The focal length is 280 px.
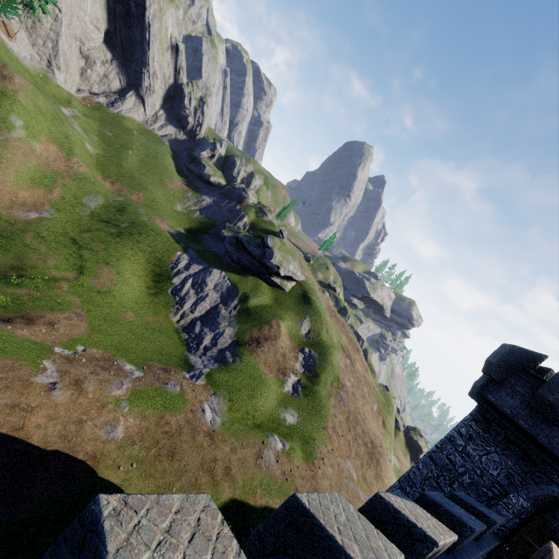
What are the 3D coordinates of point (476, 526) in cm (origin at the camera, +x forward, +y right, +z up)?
(735, 518, -649)

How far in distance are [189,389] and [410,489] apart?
18.7 m

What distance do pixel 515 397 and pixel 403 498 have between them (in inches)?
361

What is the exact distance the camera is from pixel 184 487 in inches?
669

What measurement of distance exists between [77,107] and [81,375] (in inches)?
2281

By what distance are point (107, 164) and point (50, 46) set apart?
22.8 metres

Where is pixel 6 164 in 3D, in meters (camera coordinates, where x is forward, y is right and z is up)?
(34.38, -33.57, 14.13)

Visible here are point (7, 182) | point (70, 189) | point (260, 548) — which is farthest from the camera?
point (70, 189)

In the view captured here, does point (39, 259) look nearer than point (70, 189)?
Yes

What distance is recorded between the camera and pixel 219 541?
280 centimetres

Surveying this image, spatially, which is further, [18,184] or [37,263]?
[18,184]

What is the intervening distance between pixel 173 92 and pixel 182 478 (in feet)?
272

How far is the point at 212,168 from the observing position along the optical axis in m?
69.8

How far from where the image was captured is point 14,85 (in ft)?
126

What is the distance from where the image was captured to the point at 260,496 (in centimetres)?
1958

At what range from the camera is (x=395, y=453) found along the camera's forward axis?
52.7 meters

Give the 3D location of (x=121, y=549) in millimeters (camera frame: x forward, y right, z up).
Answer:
(2248, -1268, -2174)

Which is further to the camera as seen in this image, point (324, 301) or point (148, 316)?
point (324, 301)

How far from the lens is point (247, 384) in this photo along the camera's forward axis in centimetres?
3028

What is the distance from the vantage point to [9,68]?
127 ft

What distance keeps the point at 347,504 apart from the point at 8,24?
75389 millimetres

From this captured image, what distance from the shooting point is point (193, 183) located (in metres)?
67.1

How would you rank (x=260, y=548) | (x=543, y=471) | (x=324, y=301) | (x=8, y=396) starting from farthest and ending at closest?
(x=324, y=301) → (x=8, y=396) → (x=543, y=471) → (x=260, y=548)
